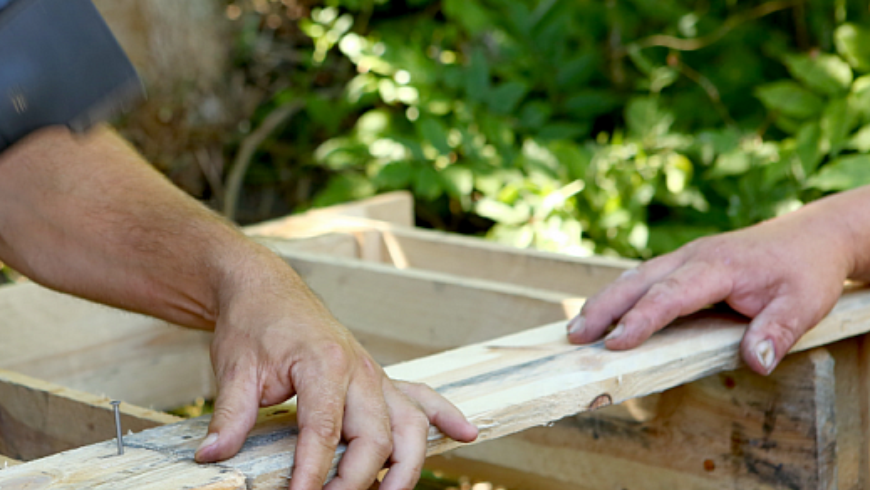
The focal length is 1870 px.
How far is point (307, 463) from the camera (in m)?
1.01
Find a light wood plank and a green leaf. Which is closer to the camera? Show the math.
Light wood plank: pixel (703, 450), depth ~ 129.7 cm
Green leaf: pixel (857, 172), depth ~ 166.4 cm
Compare the depths: 129.7 < 166.4
Answer: light wood plank
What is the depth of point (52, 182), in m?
1.24
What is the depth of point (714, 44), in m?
2.11
